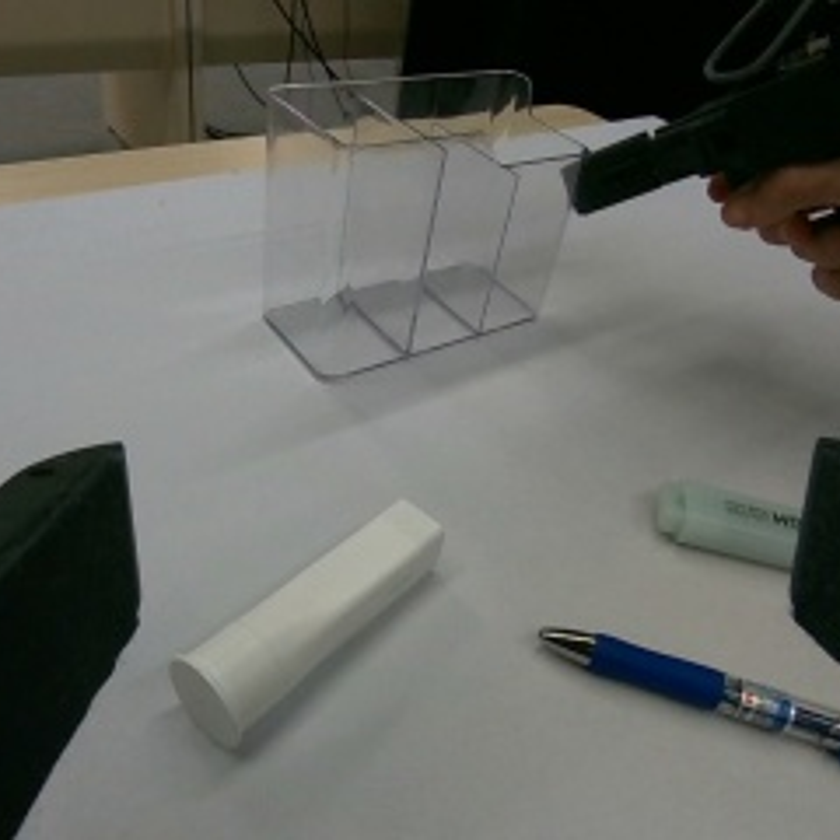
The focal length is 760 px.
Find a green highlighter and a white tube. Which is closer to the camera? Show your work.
Green highlighter: pixel (722, 523), depth: about 26.9 cm
White tube: pixel (309, 614), depth: about 20.7 cm
Compare the depths: 20.7 < 26.9
Closer: white tube
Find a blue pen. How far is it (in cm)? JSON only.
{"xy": [754, 701], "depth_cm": 22.0}
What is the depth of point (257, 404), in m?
0.303
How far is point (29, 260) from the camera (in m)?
0.357
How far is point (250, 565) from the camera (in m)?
0.243
